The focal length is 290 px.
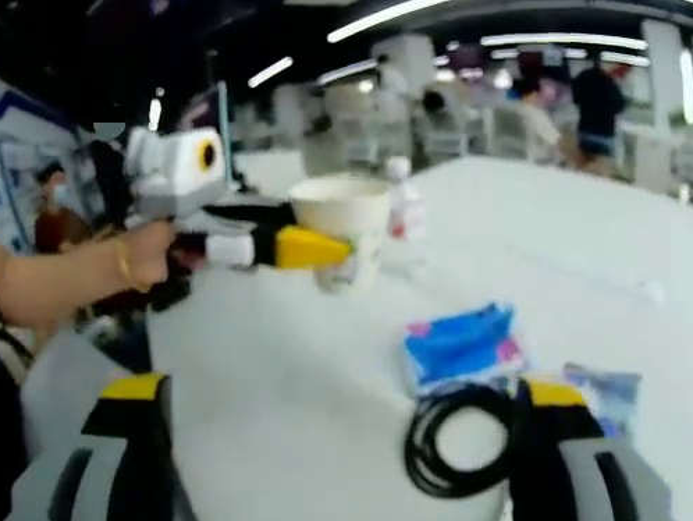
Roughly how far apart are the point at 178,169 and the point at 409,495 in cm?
31.3

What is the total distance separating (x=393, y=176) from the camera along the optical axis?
0.399 m

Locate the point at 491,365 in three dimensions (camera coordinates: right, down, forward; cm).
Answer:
(15.4, 11.2, 27.3)

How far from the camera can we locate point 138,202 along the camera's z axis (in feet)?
0.647

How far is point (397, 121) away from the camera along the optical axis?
3.069 meters

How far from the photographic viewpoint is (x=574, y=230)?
0.458 meters

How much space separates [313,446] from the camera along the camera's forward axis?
0.241 meters

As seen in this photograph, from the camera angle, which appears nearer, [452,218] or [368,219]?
[368,219]

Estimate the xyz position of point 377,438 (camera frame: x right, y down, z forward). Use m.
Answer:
(0.030, 0.165, 0.239)

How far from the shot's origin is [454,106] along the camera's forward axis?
8.248 feet

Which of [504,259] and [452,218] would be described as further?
[452,218]

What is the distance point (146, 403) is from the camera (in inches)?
2.80

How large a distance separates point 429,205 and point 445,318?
40.5 centimetres

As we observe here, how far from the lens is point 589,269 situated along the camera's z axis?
356 mm

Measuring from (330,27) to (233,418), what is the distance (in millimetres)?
5119

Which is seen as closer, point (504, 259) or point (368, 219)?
point (368, 219)

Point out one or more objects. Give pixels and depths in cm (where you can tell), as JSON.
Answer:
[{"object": "clear plastic packet", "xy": [600, 393]}, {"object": "blue tissue pack", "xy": [462, 343], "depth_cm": 28.2}, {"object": "black coiled cable", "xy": [462, 442]}]

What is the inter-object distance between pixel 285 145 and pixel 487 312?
17.307ft
